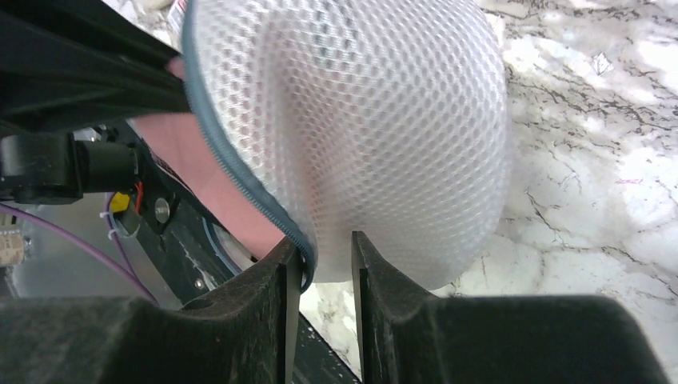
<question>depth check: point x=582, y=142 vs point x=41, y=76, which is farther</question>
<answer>My answer is point x=582, y=142.</answer>
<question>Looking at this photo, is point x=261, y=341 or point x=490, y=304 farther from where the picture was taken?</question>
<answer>Point x=261, y=341 sits farther back.</answer>
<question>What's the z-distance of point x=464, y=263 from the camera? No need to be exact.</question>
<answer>The depth is 176 mm.</answer>
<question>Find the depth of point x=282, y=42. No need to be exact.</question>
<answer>Somewhere near 110 mm.</answer>
